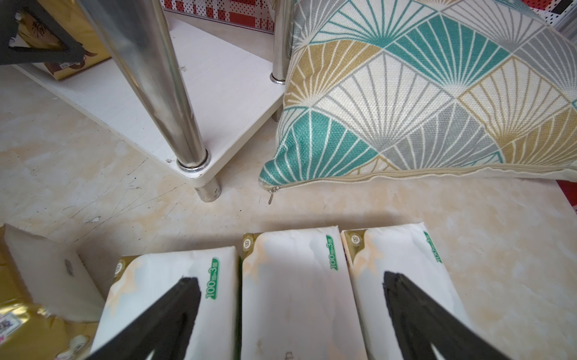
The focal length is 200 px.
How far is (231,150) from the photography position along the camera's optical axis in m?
0.213

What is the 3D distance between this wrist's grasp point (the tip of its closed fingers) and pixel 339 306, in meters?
0.078

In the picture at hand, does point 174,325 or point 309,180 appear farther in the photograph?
point 309,180

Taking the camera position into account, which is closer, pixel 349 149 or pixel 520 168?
pixel 349 149

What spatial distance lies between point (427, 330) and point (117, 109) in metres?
0.303

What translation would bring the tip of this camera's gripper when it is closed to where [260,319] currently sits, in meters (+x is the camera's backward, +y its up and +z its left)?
(-0.048, -0.044, 0.022)

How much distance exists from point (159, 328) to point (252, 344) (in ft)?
0.285

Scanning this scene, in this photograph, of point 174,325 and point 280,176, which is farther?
point 280,176

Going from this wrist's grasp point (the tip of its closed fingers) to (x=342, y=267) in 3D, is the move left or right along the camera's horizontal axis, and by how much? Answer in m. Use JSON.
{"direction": "right", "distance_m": 0.042}

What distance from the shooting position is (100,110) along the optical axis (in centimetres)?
21.5

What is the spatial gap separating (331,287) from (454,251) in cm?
19.0

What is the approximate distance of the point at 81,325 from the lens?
0.143 meters

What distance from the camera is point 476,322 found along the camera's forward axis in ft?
0.686

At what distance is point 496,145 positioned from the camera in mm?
187

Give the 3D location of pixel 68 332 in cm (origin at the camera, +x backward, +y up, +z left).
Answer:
(-13.7, -9.8, 15.0)

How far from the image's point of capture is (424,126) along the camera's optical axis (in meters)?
0.169

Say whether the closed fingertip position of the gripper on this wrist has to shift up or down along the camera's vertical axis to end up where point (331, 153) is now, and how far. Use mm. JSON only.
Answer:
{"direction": "up", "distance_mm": 68}

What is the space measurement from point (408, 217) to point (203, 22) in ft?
1.927

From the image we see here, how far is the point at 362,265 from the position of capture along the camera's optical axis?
0.562 ft

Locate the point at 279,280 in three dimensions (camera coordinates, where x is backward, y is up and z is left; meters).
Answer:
(-0.156, -0.075, 0.009)

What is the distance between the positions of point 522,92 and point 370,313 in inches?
8.82

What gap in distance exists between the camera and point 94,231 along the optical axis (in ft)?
0.700

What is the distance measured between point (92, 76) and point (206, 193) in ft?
0.635

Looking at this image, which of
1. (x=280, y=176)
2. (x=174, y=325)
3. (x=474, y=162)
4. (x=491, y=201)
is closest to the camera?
(x=174, y=325)

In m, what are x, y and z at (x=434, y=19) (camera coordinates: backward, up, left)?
(-0.180, 0.132, -0.128)

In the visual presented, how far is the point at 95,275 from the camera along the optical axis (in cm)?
19.4

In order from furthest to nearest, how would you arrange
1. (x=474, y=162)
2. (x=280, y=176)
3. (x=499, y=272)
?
1. (x=499, y=272)
2. (x=474, y=162)
3. (x=280, y=176)
